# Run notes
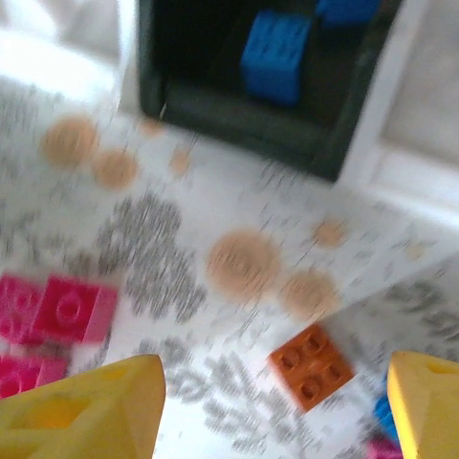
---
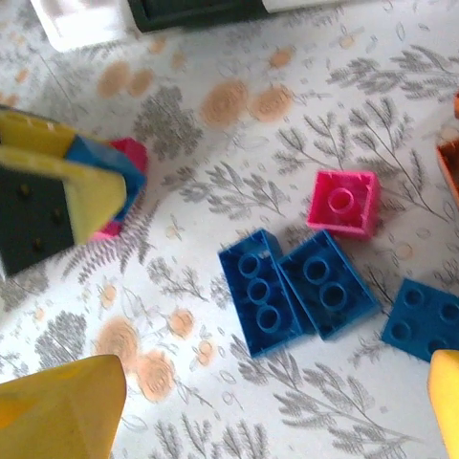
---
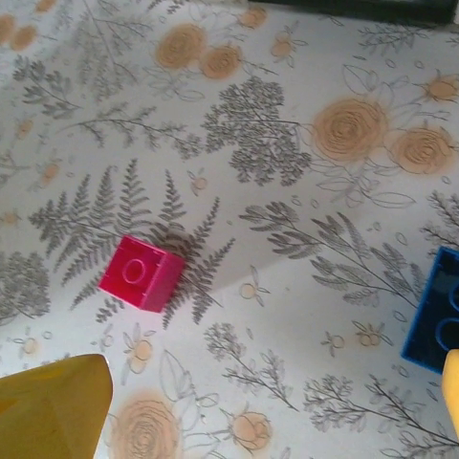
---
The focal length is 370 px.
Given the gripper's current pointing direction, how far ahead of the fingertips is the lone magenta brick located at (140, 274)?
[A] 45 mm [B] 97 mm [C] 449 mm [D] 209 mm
B
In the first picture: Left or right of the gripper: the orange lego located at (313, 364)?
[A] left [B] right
B
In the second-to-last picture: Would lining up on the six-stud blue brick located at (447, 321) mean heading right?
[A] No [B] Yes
B
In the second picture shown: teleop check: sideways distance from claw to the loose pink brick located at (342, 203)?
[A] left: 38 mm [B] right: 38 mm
B
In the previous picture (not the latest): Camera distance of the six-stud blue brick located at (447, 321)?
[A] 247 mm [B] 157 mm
B
